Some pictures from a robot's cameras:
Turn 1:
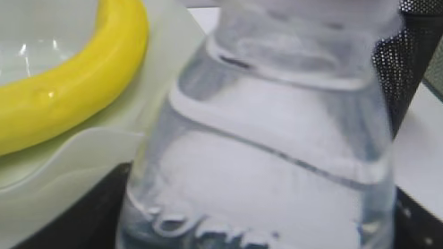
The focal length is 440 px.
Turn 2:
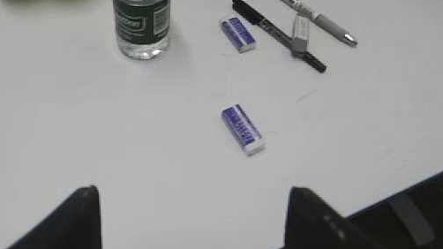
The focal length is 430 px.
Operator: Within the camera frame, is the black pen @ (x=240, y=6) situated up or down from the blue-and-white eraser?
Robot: Up.
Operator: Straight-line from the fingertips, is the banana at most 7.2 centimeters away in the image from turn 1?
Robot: No.
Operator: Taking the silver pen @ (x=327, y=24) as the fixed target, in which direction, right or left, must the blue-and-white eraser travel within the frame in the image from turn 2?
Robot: Right.
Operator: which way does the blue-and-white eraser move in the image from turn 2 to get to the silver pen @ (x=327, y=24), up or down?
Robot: Up.
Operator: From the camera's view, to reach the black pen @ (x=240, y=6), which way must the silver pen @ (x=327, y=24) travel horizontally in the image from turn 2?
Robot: Left.
